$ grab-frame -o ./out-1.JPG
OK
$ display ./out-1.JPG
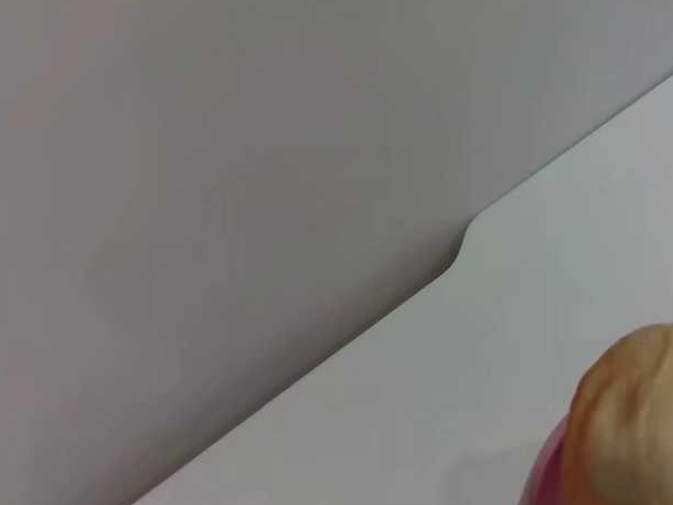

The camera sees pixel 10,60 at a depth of 250 mm.
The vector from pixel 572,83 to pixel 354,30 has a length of 219 mm.
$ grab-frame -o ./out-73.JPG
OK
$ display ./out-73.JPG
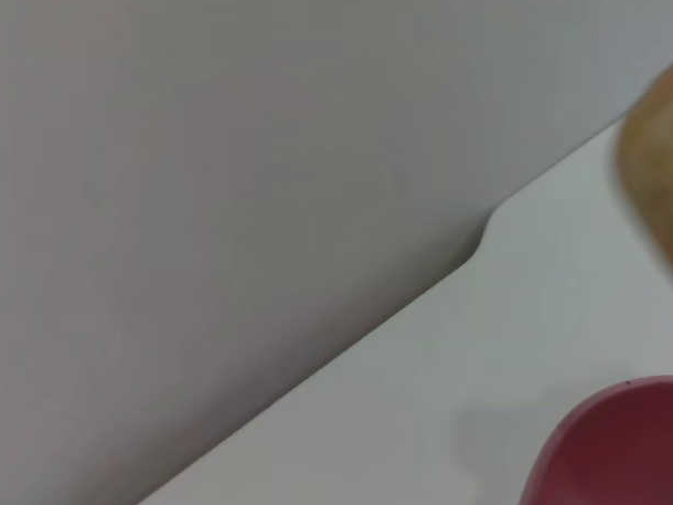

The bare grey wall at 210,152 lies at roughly 317 mm from the camera.
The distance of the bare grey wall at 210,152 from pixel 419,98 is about 129 mm.
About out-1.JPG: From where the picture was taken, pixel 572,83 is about 489 mm away.
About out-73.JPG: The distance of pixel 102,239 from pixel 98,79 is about 75 mm.
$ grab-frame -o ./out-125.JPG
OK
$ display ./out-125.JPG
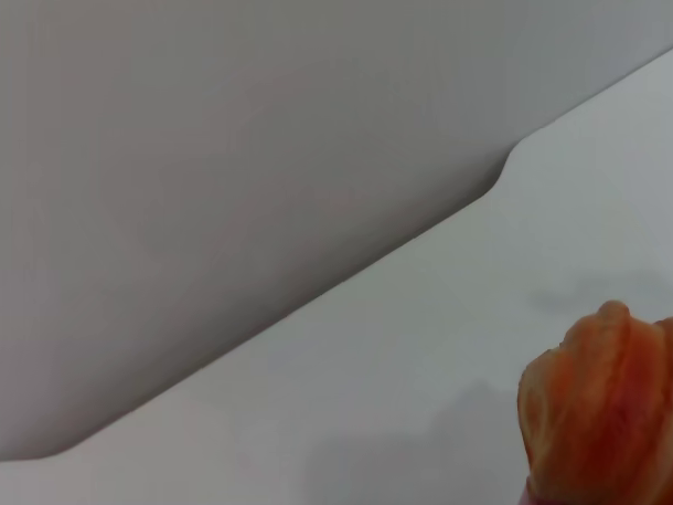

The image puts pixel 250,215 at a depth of 383 mm.
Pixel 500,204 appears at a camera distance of 454 mm.
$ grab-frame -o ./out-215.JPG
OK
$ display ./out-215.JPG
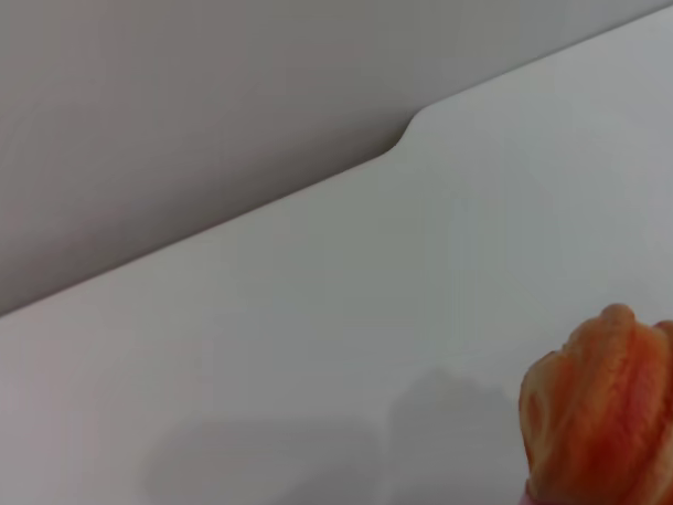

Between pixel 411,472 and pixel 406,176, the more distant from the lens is pixel 406,176.
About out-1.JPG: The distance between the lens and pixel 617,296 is 425 mm.
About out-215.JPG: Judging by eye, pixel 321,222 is 393 mm from the camera.
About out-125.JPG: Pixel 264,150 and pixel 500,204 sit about 178 mm from each other.
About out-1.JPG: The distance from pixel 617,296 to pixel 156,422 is 294 mm.
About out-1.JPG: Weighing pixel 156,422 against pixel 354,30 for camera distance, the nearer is pixel 354,30.
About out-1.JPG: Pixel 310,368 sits 473 mm from the camera.
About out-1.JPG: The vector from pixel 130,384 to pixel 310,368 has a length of 137 mm.
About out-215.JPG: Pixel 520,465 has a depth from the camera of 302 mm.
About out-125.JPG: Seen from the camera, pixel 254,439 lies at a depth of 375 mm.
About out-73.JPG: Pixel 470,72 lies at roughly 395 mm from the camera.
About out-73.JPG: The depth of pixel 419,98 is 379 mm.
